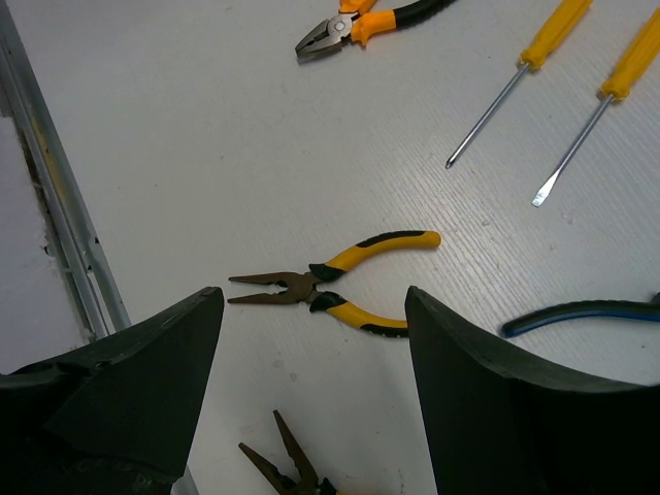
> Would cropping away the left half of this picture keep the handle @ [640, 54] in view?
Yes.
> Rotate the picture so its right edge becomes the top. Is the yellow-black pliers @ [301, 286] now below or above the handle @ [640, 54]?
Below.
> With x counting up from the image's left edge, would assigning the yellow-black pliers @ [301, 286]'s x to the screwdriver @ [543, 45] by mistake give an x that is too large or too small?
Too small.
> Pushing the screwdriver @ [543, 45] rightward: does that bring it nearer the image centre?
No.
